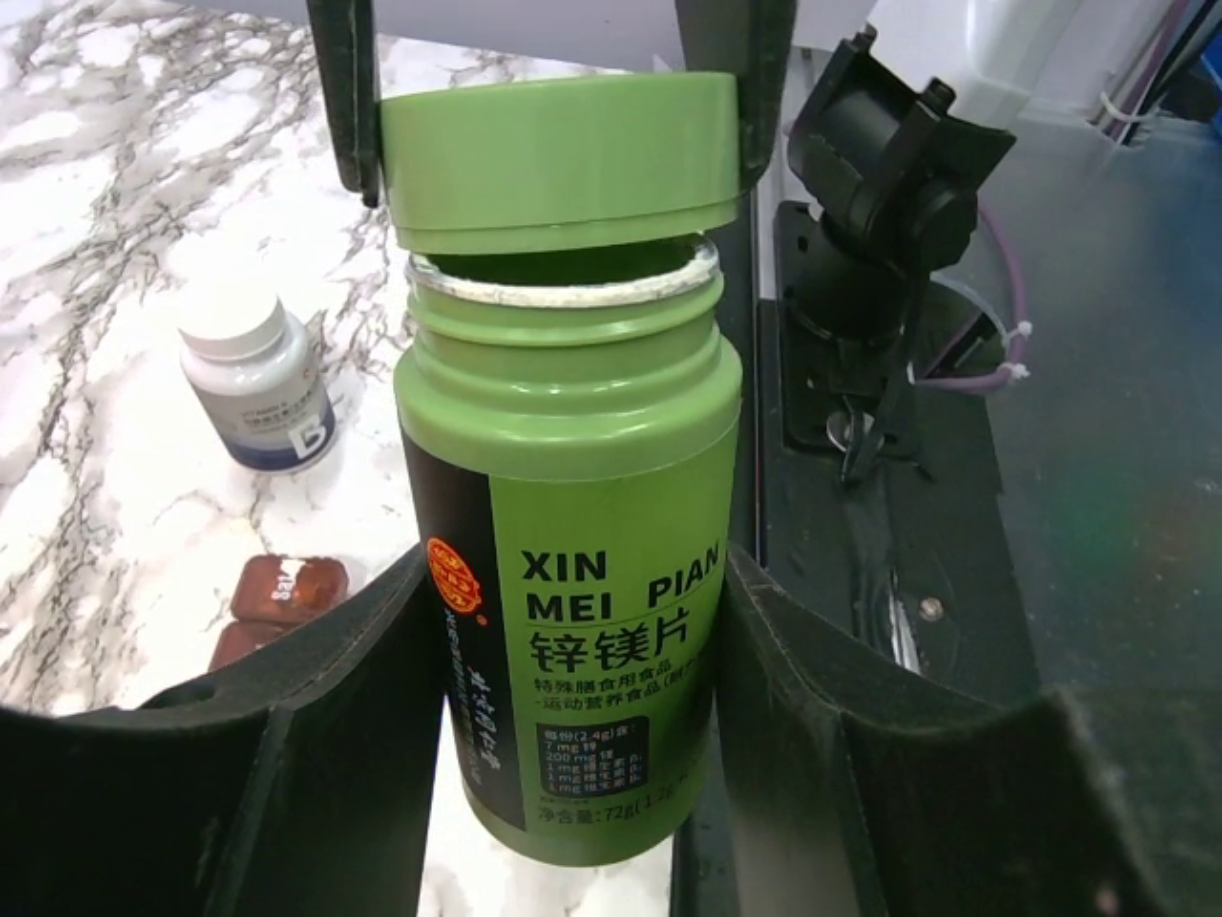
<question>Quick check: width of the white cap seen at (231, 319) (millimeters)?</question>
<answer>37 mm.</answer>
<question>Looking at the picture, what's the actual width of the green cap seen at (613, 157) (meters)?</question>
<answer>0.017 m.</answer>
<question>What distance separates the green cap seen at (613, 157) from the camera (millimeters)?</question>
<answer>82 mm.</answer>
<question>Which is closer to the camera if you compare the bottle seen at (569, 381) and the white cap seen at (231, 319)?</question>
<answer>The bottle.</answer>
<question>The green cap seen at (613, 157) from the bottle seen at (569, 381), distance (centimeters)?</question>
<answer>2.5 cm.</answer>
